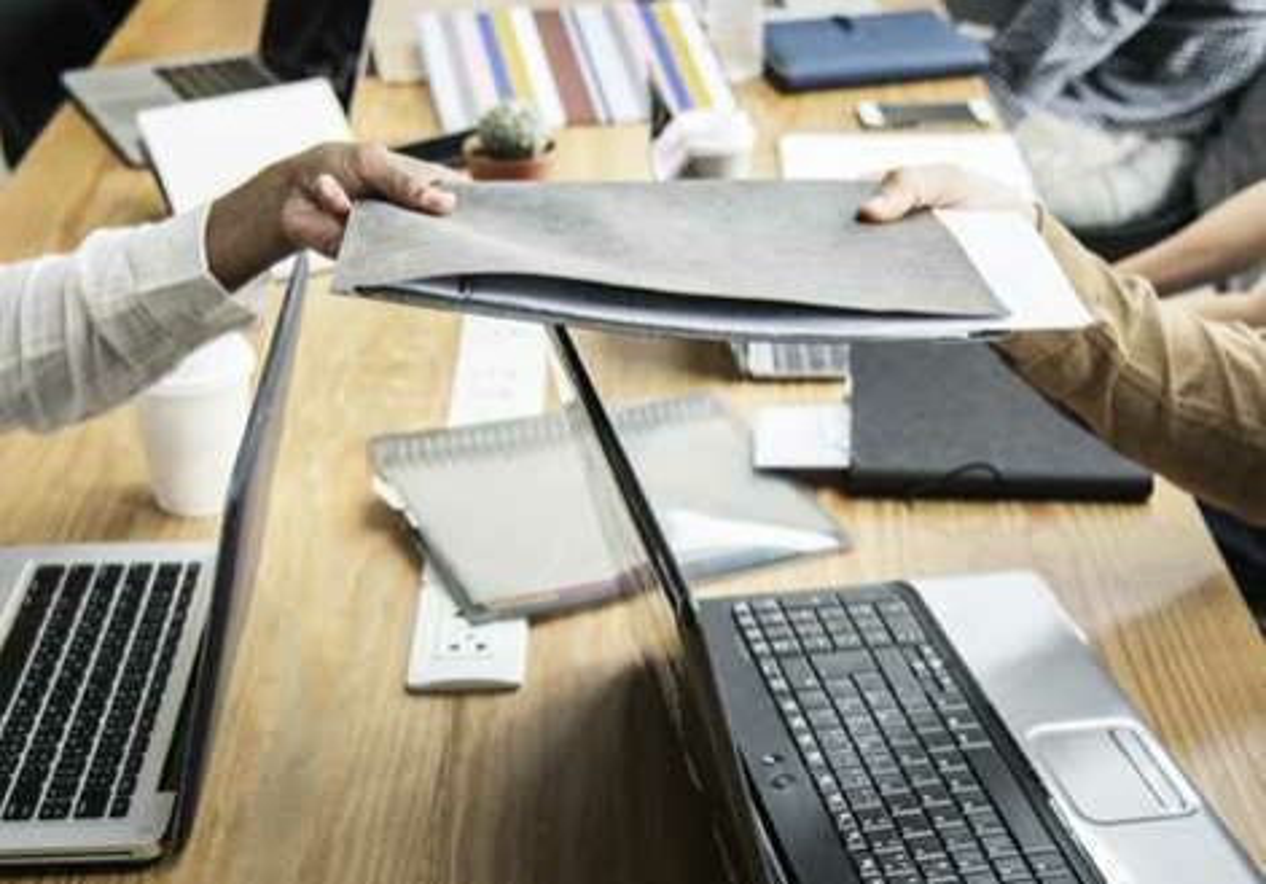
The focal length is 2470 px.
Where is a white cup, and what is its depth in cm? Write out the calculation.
Pixel: (197, 425)
Opposite edges: (173, 511), (224, 337)
Span in the image = sqrt((224 - 173)^2 + (511 - 337)^2) = 181 px
Physical span: about 10.9 cm
Distance from the camera = focal length * physical span / span in the image = 2470 * 10.9 / 181 = 148.7 cm
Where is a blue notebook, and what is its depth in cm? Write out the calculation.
Pixel: (869, 52)
Opposite edges: (767, 55), (985, 49)
Span in the image = sqrt((985 - 767)^2 + (55 - 49)^2) = 218 px
Physical span: about 18.6 cm
Distance from the camera = focal length * physical span / span in the image = 2470 * 18.6 / 218 = 210.7 cm
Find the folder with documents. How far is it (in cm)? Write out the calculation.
Pixel: (702, 267)
Opposite edges: (348, 245), (1068, 283)
Span in the image = sqrt((1068 - 348)^2 + (283 - 245)^2) = 721 px
Physical span: about 35.1 cm
Distance from the camera = focal length * physical span / span in the image = 2470 * 35.1 / 721 = 120.2 cm
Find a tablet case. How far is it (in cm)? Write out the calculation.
Pixel: (971, 431)
Opposite edges: (853, 399), (1151, 484)
Span in the image = sqrt((1151 - 853)^2 + (484 - 399)^2) = 310 px
Physical span: about 19.3 cm
Distance from the camera = focal length * physical span / span in the image = 2470 * 19.3 / 310 = 153.8 cm
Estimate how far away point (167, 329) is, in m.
1.472
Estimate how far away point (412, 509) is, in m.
1.489
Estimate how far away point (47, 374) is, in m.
1.486
